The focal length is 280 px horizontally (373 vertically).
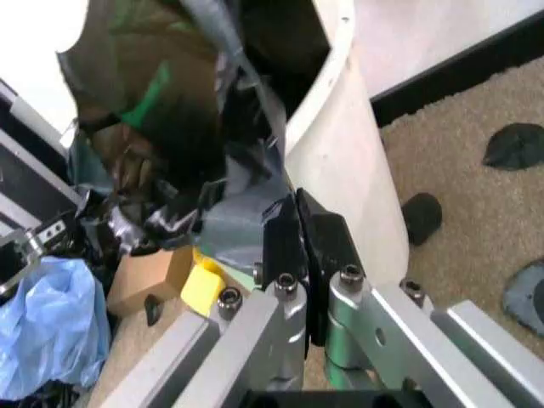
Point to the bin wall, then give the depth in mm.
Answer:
(348, 170), 235 mm

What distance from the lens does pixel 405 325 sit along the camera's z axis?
0.067 m

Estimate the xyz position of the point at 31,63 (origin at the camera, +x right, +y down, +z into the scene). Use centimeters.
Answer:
(-55.2, -24.8, 64.0)

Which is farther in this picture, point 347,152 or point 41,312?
point 41,312

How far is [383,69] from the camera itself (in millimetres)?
467

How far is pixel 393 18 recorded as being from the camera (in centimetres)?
41.7

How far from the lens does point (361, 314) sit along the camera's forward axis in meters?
0.083

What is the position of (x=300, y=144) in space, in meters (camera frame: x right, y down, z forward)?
(0.022, -0.032, 0.195)

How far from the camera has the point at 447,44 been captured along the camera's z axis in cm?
42.2

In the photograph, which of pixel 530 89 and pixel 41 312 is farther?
pixel 41 312

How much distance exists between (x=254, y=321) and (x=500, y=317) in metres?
0.338

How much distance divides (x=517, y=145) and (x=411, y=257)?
0.561 feet

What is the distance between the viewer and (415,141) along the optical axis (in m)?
0.460

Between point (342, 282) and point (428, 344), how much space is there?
0.101ft

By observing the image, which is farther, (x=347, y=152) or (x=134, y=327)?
(x=134, y=327)

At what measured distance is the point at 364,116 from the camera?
244 millimetres

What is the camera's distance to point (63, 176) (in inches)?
45.05

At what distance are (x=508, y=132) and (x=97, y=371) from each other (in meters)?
0.959
